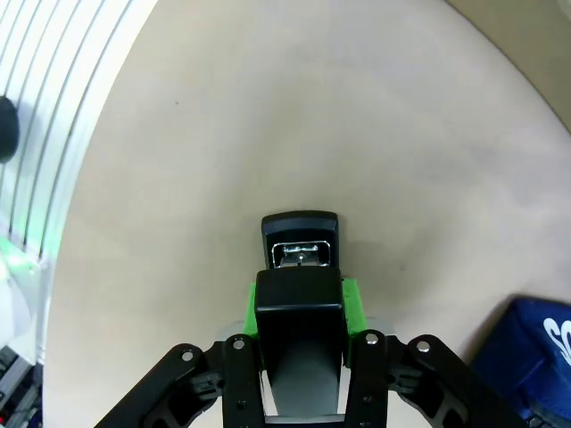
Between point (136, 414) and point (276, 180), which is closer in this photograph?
point (136, 414)

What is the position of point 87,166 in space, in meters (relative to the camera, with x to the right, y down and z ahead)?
(-0.094, -0.026, 0.133)

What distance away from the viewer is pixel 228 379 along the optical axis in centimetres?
8.5

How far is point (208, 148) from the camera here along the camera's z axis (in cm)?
12.9

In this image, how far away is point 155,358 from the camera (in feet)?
0.570

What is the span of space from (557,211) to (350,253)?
0.120 metres

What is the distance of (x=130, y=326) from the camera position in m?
0.165

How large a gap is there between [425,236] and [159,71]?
0.137 meters

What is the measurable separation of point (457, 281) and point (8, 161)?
0.447 metres

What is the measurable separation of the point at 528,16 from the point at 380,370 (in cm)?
16.0

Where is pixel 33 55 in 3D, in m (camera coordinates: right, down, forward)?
(-0.269, -0.177, 0.237)

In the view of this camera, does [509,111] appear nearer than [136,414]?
No

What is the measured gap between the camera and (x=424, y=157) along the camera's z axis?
0.127 metres

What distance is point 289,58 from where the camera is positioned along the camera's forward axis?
115 mm

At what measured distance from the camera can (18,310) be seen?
1.053ft

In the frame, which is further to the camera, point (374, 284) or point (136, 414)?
point (374, 284)

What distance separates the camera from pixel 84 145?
276mm

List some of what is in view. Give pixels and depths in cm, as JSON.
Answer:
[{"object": "black stapler", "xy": [301, 235], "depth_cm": 13.2}]
